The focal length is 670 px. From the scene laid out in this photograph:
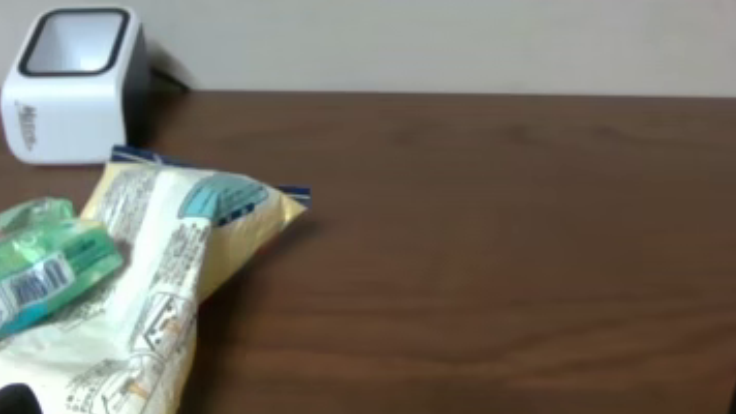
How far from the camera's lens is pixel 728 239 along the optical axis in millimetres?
407

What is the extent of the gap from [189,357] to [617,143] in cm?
36.9

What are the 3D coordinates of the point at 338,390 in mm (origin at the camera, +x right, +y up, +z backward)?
(-14, -85, -314)

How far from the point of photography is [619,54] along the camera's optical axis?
572 millimetres

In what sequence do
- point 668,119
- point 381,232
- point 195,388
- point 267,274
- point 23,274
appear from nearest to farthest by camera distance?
point 23,274 < point 195,388 < point 267,274 < point 381,232 < point 668,119

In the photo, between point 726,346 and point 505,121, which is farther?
point 505,121

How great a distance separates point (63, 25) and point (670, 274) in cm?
46.8

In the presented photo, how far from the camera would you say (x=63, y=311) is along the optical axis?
1.003 ft

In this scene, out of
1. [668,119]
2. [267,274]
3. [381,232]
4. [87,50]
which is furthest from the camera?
[668,119]

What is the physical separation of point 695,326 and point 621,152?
0.190 m

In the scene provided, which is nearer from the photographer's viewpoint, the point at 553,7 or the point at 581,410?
the point at 581,410

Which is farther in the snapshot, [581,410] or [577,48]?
[577,48]

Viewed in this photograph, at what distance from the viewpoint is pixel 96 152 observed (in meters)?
0.490

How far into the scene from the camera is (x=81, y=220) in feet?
1.065

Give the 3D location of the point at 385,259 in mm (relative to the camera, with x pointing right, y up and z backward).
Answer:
(10, -31, -396)

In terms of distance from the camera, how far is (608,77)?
58.4cm

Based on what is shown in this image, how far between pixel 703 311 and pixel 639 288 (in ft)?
0.110

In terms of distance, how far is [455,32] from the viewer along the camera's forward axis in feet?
1.875

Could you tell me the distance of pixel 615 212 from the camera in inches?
17.06

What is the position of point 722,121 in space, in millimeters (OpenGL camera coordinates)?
(290, 70, -543)

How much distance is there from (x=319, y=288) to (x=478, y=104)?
0.893 ft

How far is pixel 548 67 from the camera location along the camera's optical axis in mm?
583

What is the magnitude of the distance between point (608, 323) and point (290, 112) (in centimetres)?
32.5
